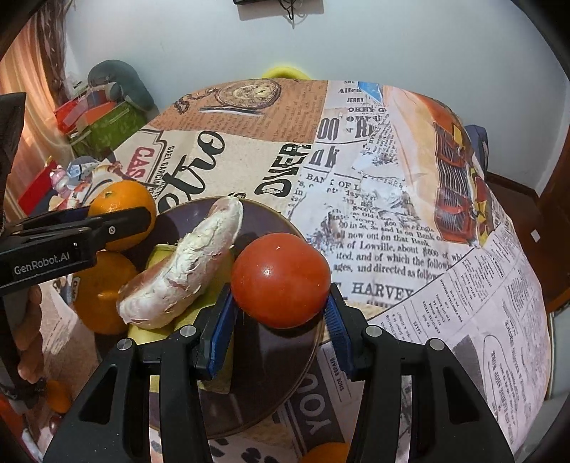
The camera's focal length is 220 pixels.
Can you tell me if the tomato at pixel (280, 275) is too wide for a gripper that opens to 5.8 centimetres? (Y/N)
N.
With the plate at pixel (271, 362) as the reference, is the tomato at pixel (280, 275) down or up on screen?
Up.
